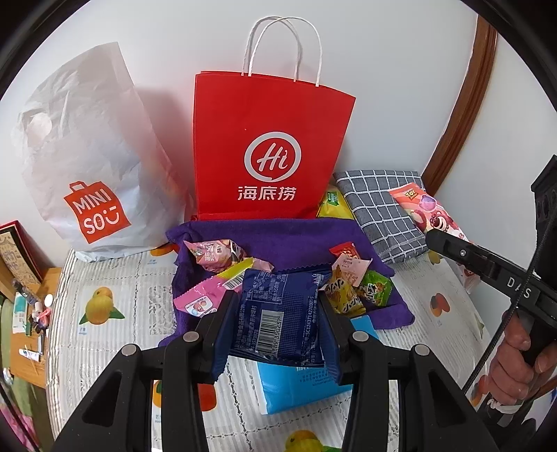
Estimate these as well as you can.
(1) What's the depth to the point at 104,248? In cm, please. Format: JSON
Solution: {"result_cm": 26.2}
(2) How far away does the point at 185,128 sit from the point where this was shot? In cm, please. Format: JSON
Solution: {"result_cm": 31.2}
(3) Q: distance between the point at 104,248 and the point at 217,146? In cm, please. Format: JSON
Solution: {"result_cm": 23.9}
